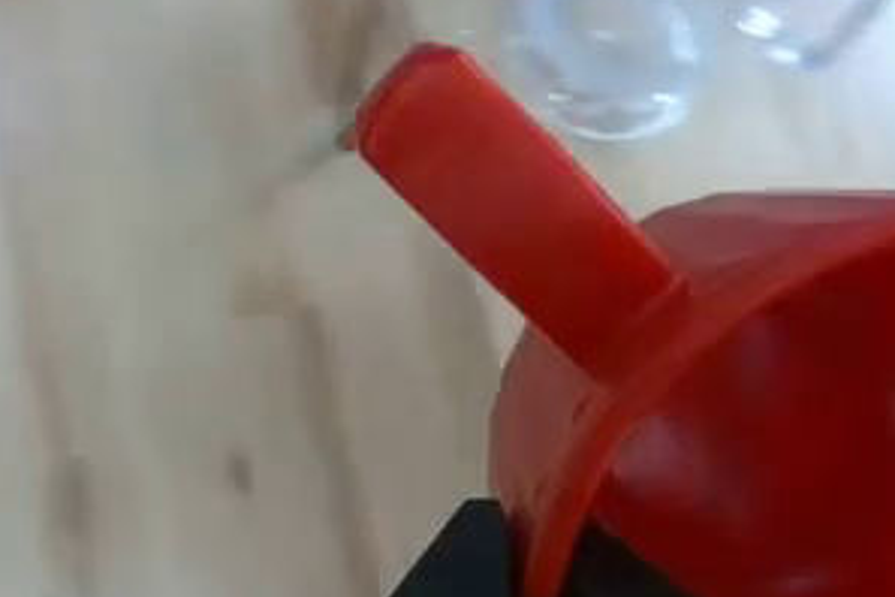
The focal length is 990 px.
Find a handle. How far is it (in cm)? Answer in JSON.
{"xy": [498, 182], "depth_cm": 9.3}
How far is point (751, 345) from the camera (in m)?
0.156
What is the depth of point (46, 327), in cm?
41.5
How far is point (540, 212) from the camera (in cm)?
9.3
